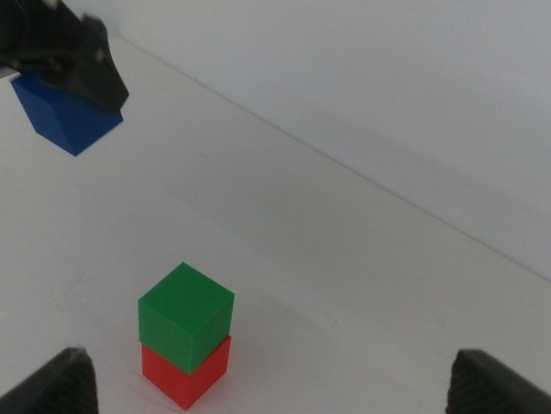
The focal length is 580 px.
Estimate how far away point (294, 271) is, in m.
0.588
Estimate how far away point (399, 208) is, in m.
0.679
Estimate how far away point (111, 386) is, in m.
0.487
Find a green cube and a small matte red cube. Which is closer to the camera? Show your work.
Green cube: pixel (186, 307), depth ≈ 41.4 cm
Small matte red cube: pixel (183, 387), depth ≈ 46.0 cm
Comparison: 41.4 < 46.0
Closer to the camera: green cube
